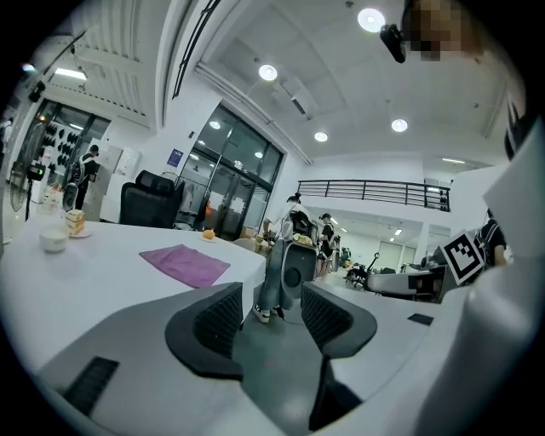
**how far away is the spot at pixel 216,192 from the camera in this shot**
That's 160.7 in.

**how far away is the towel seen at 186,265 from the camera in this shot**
That's 16.7 in.

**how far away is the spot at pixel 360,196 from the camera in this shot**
That's 163.5 in.

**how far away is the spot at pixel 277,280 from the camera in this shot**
That's 46.9 in.

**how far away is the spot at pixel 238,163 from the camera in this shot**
That's 174.1 in.

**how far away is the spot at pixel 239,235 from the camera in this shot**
That's 193.2 in.

